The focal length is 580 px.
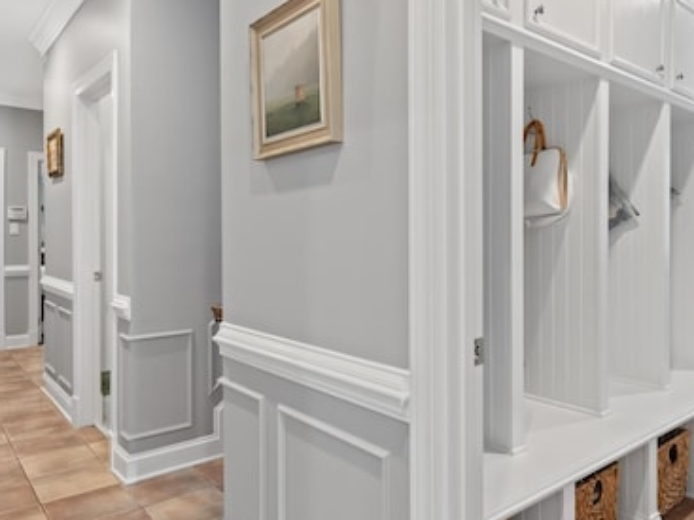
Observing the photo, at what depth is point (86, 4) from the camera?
3.51 m

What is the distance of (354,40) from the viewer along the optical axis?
1.41m

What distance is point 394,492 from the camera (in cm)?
134

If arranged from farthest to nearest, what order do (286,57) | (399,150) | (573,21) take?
(573,21)
(286,57)
(399,150)

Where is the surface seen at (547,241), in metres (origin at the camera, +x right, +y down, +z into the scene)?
(0.83, -0.08, 2.35)

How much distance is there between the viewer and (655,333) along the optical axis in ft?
8.26

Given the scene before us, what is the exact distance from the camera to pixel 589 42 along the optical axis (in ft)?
6.80

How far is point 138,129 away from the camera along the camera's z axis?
2895 mm

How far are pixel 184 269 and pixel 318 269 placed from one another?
1714mm

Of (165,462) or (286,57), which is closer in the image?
(286,57)

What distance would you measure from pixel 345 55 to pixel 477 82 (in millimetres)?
373

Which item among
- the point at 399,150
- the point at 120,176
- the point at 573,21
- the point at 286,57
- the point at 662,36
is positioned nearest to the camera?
the point at 399,150

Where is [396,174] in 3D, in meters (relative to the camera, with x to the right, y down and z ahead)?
(0.11, -0.19, 1.30)

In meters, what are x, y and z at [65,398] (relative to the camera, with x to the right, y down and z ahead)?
(-1.83, 0.90, 3.97)

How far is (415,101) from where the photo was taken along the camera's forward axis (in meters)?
1.24

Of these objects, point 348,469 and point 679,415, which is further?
point 679,415

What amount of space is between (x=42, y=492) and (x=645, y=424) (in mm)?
2657

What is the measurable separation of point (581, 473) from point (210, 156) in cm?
233

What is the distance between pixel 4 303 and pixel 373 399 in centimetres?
617

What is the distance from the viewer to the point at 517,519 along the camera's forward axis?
6.37 feet

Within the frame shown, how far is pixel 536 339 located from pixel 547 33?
123cm

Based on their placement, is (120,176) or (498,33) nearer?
(498,33)

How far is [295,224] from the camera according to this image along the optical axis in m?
1.64
